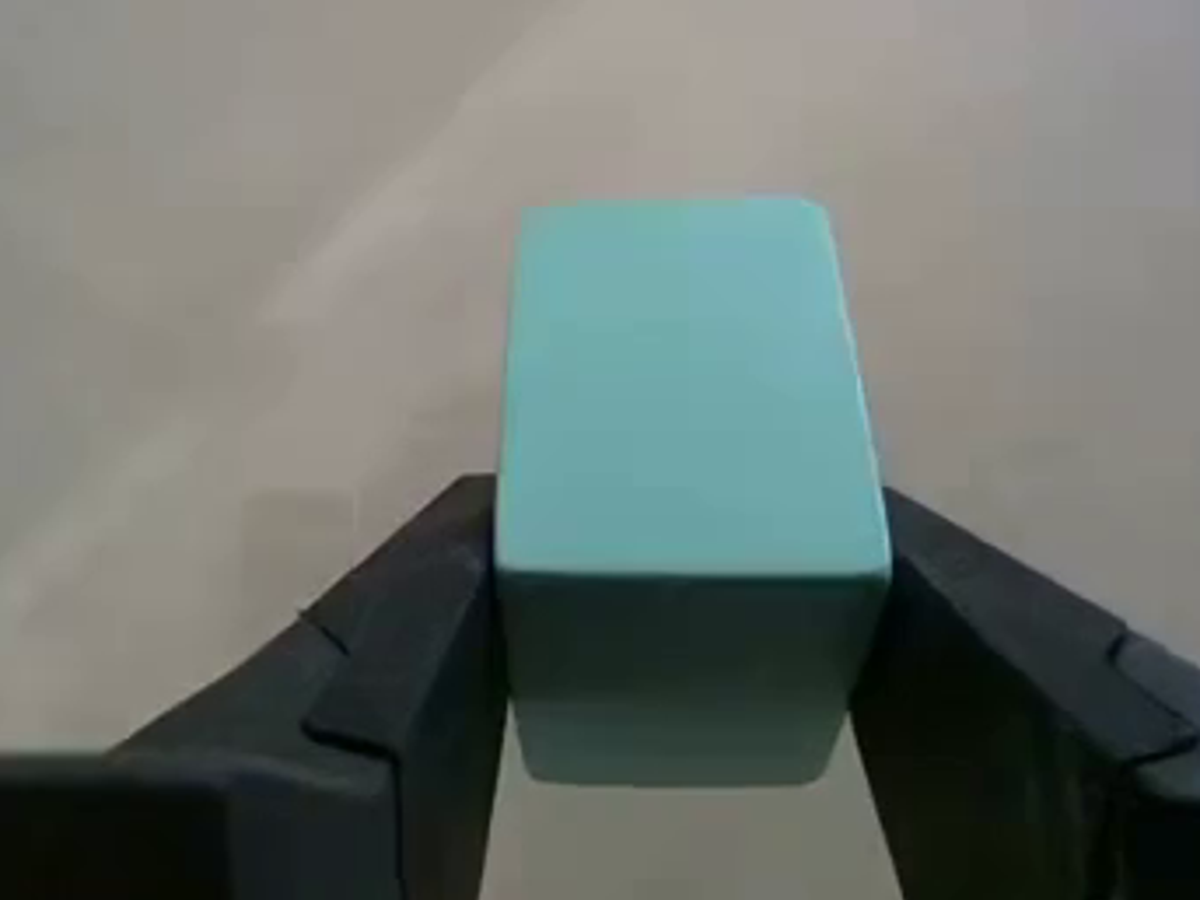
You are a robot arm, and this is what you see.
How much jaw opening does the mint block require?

1.2 inches

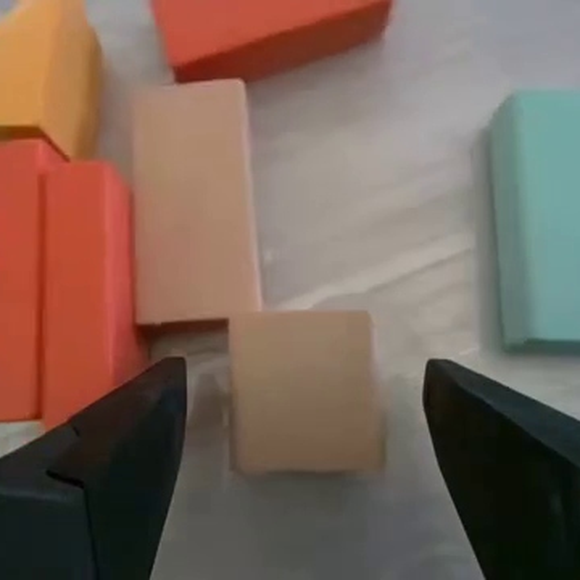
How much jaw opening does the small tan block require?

1.2 inches

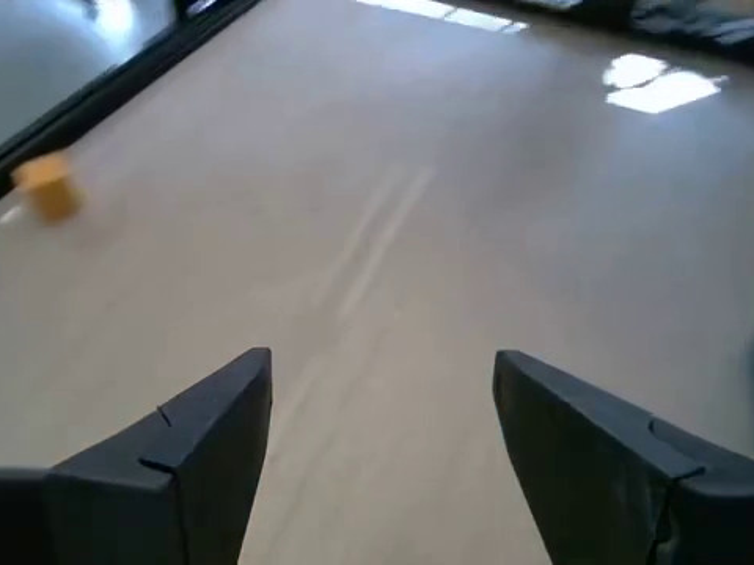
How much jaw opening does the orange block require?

1.4 inches

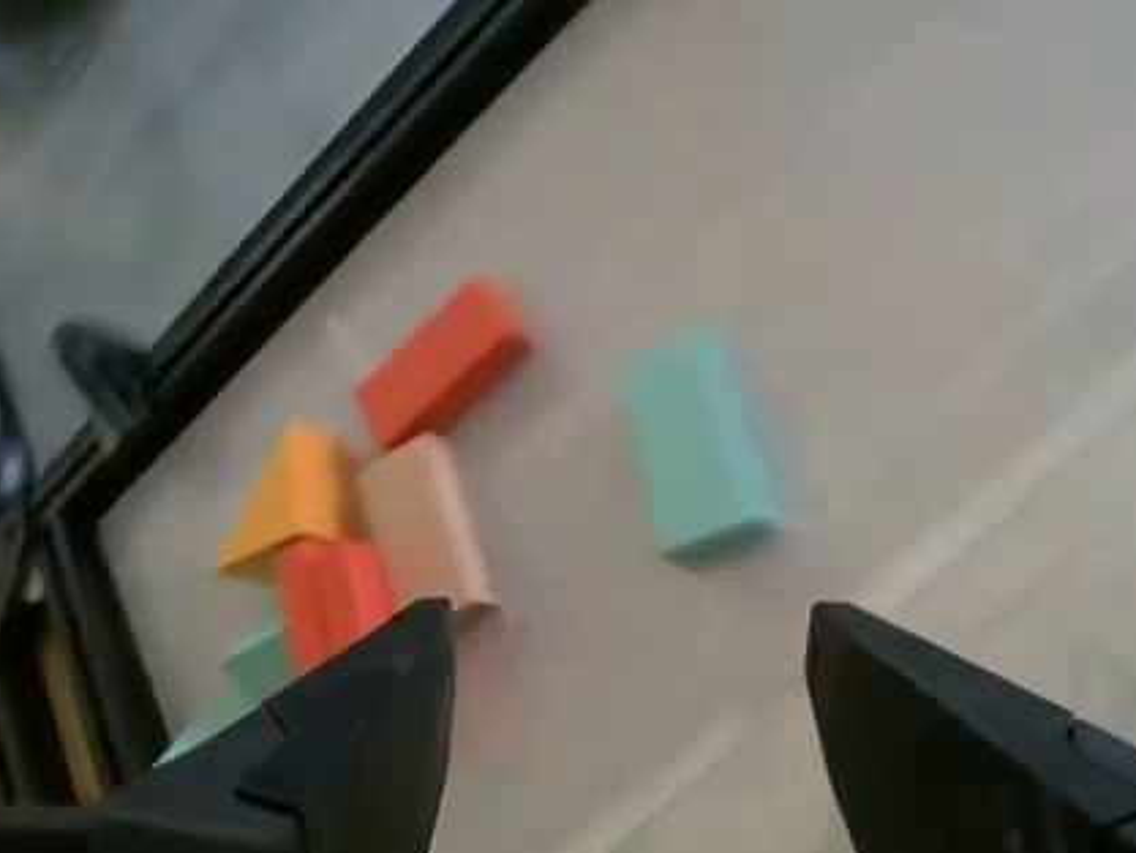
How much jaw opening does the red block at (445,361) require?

1.4 inches

